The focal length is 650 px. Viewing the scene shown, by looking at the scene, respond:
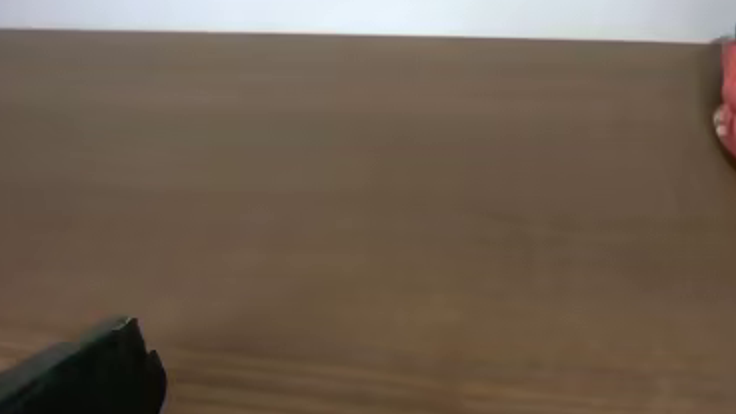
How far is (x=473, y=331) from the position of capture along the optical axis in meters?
0.32

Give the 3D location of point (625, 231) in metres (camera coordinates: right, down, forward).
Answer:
(0.151, 0.014, 0.366)

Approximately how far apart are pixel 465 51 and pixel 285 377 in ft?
1.21

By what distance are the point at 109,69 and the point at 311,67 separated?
0.586ft

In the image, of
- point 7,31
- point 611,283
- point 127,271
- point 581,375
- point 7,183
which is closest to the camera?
point 581,375

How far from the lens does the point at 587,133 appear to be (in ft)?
1.49

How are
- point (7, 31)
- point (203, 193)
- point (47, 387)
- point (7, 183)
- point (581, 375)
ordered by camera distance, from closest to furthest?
point (47, 387) < point (581, 375) < point (203, 193) < point (7, 183) < point (7, 31)

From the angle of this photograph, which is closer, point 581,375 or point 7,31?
point 581,375

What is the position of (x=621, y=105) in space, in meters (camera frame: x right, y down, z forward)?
(0.197, -0.079, 0.482)

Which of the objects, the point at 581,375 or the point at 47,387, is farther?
the point at 581,375

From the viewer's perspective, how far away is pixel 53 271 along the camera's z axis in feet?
1.28

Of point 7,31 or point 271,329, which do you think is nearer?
point 271,329

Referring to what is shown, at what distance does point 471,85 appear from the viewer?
0.53 m

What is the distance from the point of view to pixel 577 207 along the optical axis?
38.7 centimetres

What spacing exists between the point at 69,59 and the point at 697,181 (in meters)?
0.55

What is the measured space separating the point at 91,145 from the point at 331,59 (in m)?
0.21

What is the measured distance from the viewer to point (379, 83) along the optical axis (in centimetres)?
54.4

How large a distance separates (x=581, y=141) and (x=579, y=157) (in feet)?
0.07

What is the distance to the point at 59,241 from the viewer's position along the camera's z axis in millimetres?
411

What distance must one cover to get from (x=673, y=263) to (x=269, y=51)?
0.41m

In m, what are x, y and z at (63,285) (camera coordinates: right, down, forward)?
(-0.163, 0.042, 0.377)

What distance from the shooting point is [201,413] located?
300 millimetres

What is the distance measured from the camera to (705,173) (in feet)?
1.32
